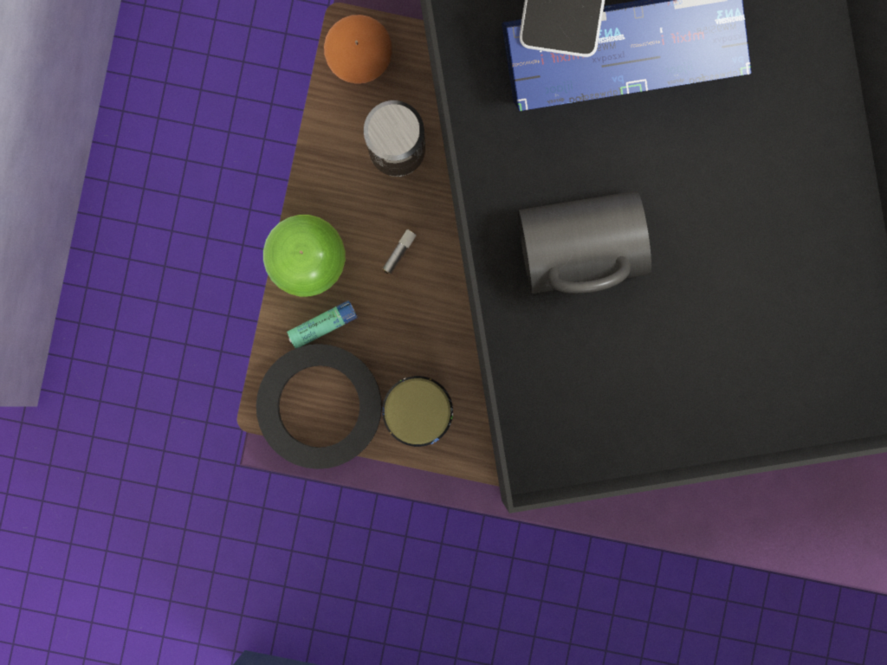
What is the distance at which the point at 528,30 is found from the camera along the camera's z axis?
6.012ft

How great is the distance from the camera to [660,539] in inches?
75.17

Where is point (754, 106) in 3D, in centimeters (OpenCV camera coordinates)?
(29.2, -21.3, 192.1)

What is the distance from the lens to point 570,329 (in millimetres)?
1913

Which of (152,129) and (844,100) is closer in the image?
(844,100)

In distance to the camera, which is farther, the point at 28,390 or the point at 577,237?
the point at 28,390

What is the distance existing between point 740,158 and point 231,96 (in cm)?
89.9

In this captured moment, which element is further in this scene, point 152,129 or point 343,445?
point 152,129

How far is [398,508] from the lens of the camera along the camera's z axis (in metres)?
2.598

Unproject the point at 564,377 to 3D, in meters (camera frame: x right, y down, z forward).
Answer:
(0.113, 0.043, 1.912)

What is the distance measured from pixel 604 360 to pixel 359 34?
1.241 ft

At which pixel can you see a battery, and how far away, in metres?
[398, 252], 1.907 metres

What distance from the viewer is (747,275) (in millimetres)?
1915

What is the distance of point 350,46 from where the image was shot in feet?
6.124

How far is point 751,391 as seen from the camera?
1911 millimetres

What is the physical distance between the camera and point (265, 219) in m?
2.611

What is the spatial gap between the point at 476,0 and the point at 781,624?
103.5cm

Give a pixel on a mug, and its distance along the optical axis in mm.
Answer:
(585, 243), 1838 mm

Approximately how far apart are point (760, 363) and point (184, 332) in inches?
36.81
